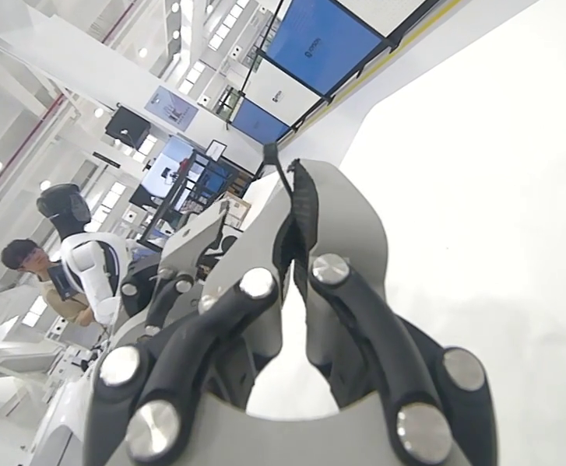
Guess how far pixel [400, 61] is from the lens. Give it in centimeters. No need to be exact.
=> 250 cm.
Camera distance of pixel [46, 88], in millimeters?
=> 4989 mm.
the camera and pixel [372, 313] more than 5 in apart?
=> No.
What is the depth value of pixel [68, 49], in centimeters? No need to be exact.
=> 396 cm.
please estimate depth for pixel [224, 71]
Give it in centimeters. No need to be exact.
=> 597 cm.
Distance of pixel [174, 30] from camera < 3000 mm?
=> No.
